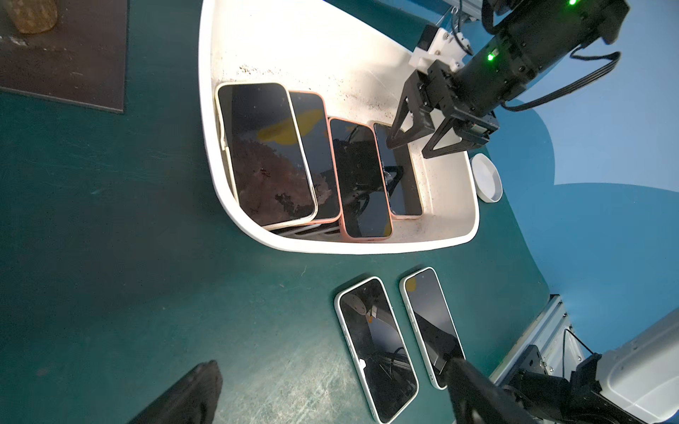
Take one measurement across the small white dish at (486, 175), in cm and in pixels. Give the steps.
True span ≈ 10.8 cm
Edge pixels: (481, 153), (492, 202)
Span in the image = √((492 - 481)² + (202 - 153)²) = 50 px
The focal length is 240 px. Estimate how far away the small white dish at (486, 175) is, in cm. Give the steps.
Distance = focal length × true span / span in the image = 240 × 10.8 / 50 = 51.8 cm
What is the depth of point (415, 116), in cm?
26.7
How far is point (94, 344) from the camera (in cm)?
17.5
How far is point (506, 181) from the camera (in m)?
0.60
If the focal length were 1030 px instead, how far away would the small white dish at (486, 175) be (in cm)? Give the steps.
Distance = focal length × true span / span in the image = 1030 × 10.8 / 50 = 222.5 cm
